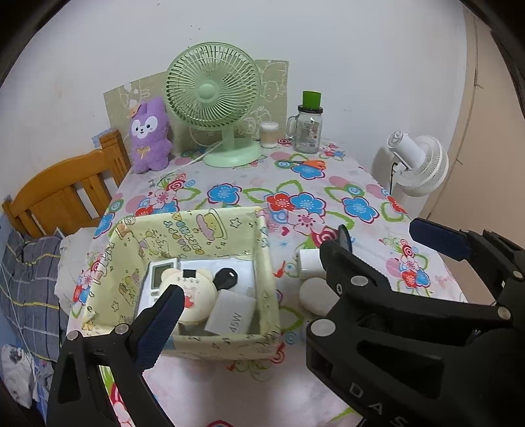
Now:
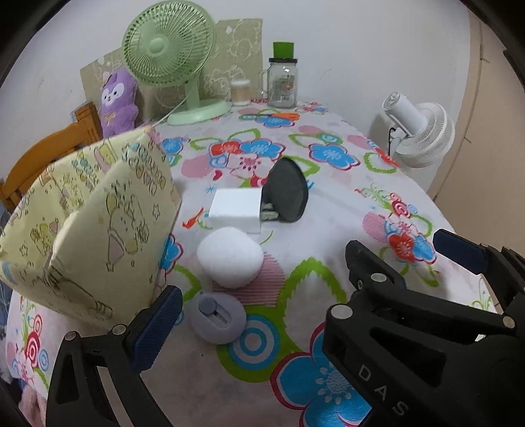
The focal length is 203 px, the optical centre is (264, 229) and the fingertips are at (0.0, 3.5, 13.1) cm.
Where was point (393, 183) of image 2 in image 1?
[402, 230]
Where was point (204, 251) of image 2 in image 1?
[306, 297]
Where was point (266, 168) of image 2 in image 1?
[320, 226]
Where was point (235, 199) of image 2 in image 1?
[316, 258]
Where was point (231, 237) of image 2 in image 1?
[320, 285]
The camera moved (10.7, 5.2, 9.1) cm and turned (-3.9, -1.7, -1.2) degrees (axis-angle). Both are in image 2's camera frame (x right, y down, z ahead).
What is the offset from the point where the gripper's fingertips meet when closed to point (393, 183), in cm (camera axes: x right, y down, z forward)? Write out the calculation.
Match in image 1: (402, 230)
Lens distortion: too large to triangulate
Depth ≈ 24.6 cm
Right of the camera ≈ 18.9 cm
Down from the camera ≈ -6.7 cm
From the fingertips = (right, down, depth) - fingertips = (18.9, -6.7, 24.6) - (0.0, 3.5, 13.1) = (18.9, -10.2, 11.5) cm
Would the fingertips close on that exact spot? no
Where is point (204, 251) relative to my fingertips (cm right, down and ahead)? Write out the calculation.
Match in image 1: (306, 297)
Lens distortion: small
With the camera's turn undone = (306, 297) rotated by (3.9, 1.7, 1.2) degrees = (310, 283)
Parallax in x = 310 - 204 = 106 px
Pixels from centre = 310 - 264 = 46 px
Depth = (focal length · move right - pixels from centre · move ahead) / parallax = (203 · 10.7 - 46 · 9.1) / 106 = (2172.1 - 418.6) / 106 = 1753.5 / 106 = 16.5 cm
Right of the camera ≈ -5.1 cm
Down from the camera ≈ 1.9 cm
From the fingertips = (right, down, depth) - fingertips = (-5.1, 1.9, 16.5) - (0.0, 3.5, 13.1) = (-5.1, -1.6, 3.4) cm
Would the fingertips close on that exact spot? no
